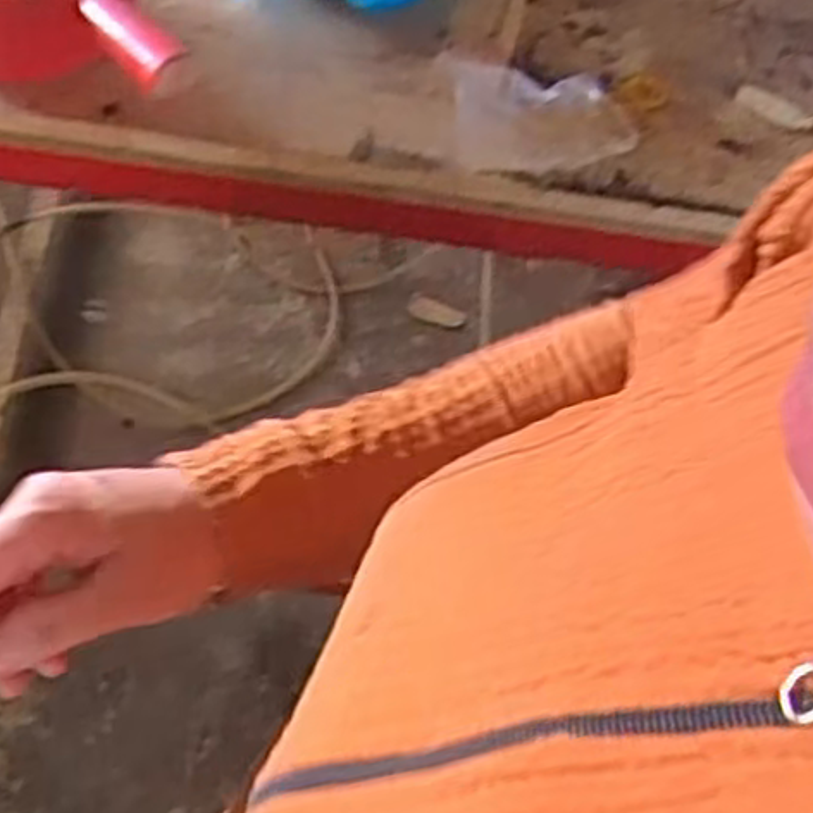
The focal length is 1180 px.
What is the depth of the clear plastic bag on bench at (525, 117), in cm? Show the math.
Edges: (453, 115), (637, 132)
Actual size ~ 12.9 cm
Size in pixels = sqrt((637 - 453)**2 + (132 - 115)**2) = 185 px
Distance = focal length * actual size / size in pixels = 1180 * 12.9 / 185 = 82.3 cm
